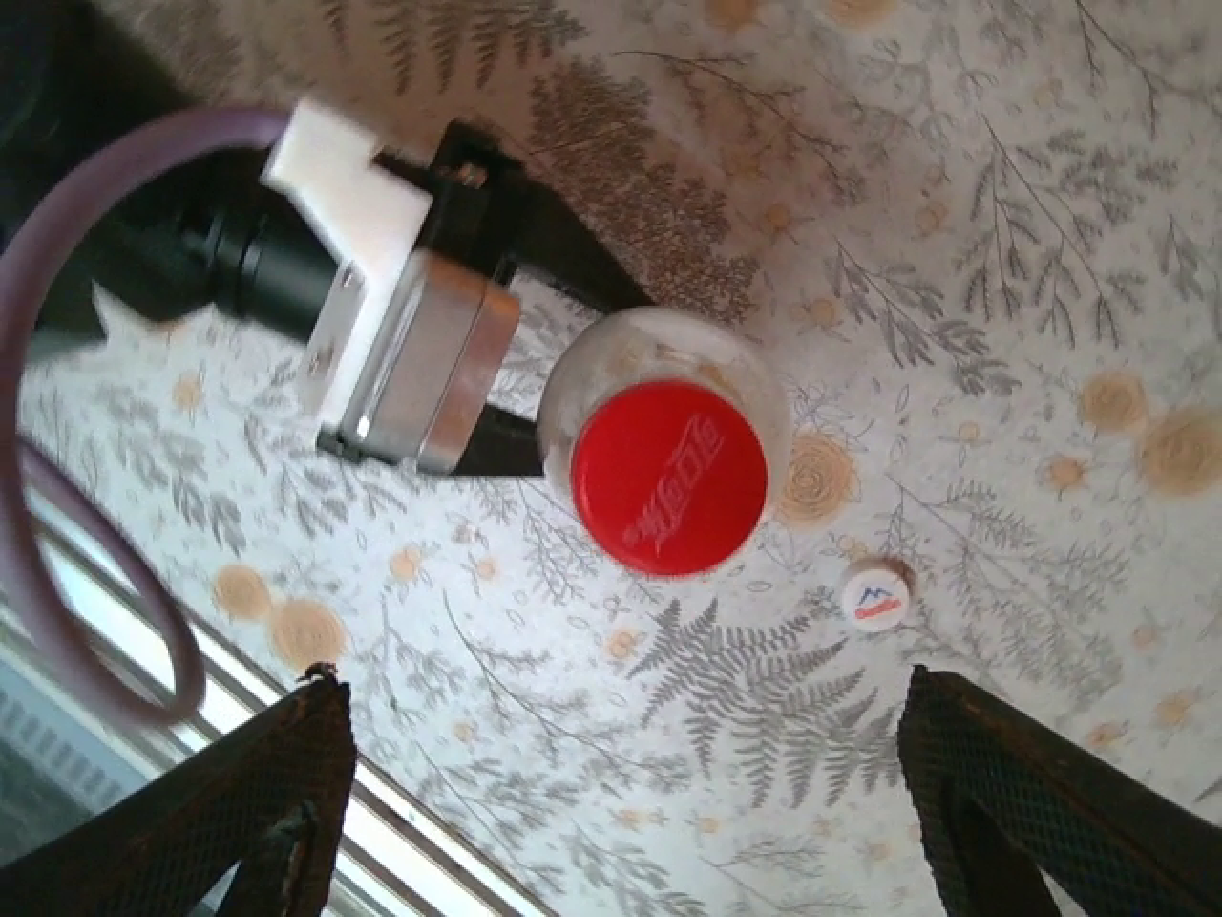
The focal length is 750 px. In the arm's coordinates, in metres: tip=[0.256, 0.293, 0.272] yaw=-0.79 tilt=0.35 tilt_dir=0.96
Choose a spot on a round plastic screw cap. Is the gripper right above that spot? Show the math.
Round plastic screw cap: pixel (667, 478)
Going straight down, the gripper lands at: (660, 465)
Gap right in the picture ≈ 0.005 m
Gap up in the picture ≈ 0.026 m
Picture right, in the arm's axes = (cos(yaw), sin(yaw)) = (cos(-0.79), sin(-0.79)) = (0.704, -0.710)
Picture up, in the arm's axes = (-sin(yaw), cos(yaw)) = (0.710, 0.704)
Move = gap right · picture right + gap up · picture up = 0.005 · (0.704, -0.710) + 0.026 · (0.710, 0.704) = (0.022, 0.015) m
New position = tip + move = (0.256, 0.293) + (0.022, 0.015) = (0.278, 0.308) m
Length of the move = √(0.022² + 0.015²) = 0.027 m
Lined up (within 0.02 m)? 0.027 ≥ 0.02, so no
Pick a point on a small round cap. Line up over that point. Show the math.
Small round cap: pixel (873, 602)
Going straight down, the gripper lands at: (660, 465)
Gap right in the picture ≈ 0.099 m
Gap up in the picture ≈ -0.065 m
Picture right, in the arm's axes = (cos(yaw), sin(yaw)) = (cos(-0.79), sin(-0.79)) = (0.704, -0.710)
Picture up, in the arm's axes = (-sin(yaw), cos(yaw)) = (0.710, 0.704)
Move = gap right · picture right + gap up · picture up = 0.099 · (0.704, -0.710) + (-0.065) · (0.710, 0.704) = (0.024, -0.116) m
New position = tip + move = (0.256, 0.293) + (0.024, -0.116) = (0.280, 0.177) m
Length of the move = √(0.024² + (-0.116)²) = 0.118 m
Lined up before the move (within 0.02 m)? 0.118 ≥ 0.02, so no
